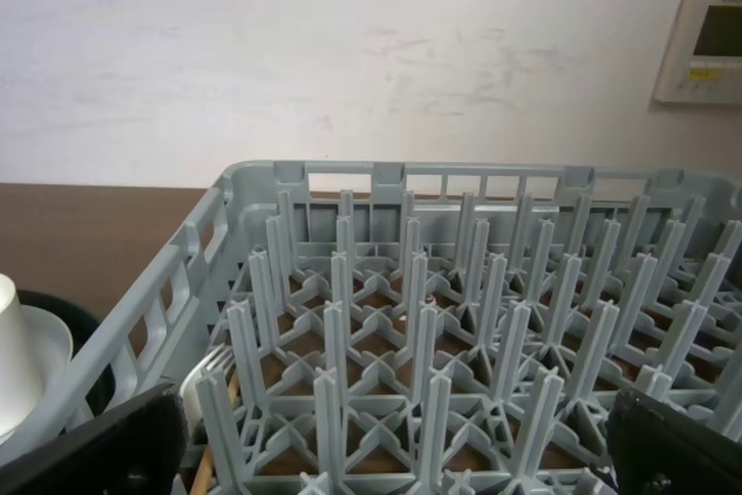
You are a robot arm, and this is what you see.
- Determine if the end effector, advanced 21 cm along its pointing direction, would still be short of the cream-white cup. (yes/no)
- No
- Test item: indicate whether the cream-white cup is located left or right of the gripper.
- Left, judging by the image.
